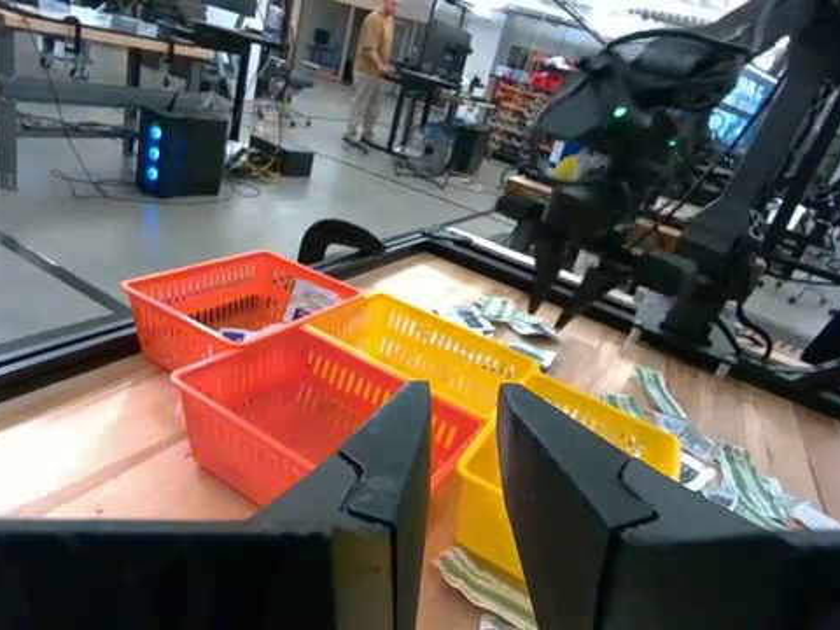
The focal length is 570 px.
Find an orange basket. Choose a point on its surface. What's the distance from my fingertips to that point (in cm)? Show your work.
Where the fingertips would meet: pixel (468, 419), depth: about 11.0 cm
Orange basket: pixel (210, 296), depth: about 46.6 cm
Forward = object depth - fingertip depth = 46.6 - 11.0 = 35.6 cm
Right of the fingertips: about -17.9 cm
Down from the fingertips: about -3.8 cm
Straight-line distance = sqrt(forward^2 + right^2 + down^2) = sqrt(35.6^2 + (-17.9)^2 + (-3.8)^2) = 40.0 cm
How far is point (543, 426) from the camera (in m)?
0.09
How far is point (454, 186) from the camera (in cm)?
407.3
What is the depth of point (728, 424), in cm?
54.4
